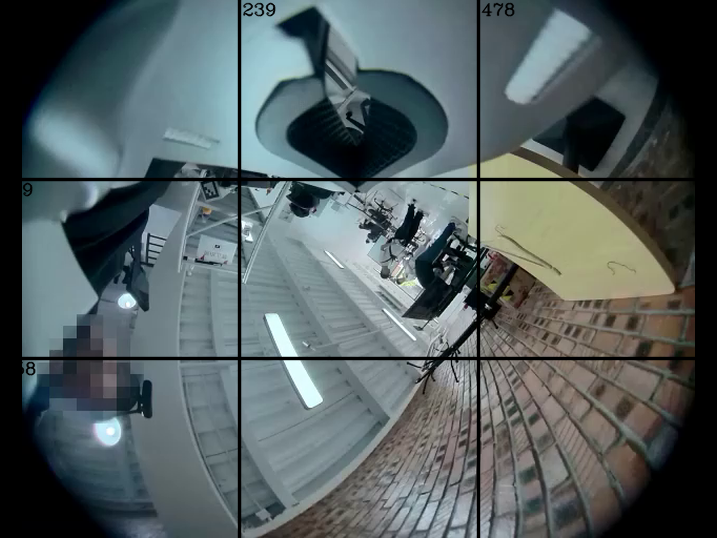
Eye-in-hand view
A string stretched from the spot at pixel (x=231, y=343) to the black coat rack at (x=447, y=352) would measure 2.2m.
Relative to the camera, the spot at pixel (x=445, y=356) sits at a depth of 0.9m.
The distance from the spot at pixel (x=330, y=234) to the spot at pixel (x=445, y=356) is 4.6m.
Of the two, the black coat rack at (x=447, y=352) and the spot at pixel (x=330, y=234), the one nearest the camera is the black coat rack at (x=447, y=352).
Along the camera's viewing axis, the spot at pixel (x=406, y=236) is 3.1m out.
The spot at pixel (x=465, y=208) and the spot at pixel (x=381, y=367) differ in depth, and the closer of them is the spot at pixel (x=465, y=208).
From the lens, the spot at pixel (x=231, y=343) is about 1.5m away.
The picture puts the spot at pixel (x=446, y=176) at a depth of 1.5m.
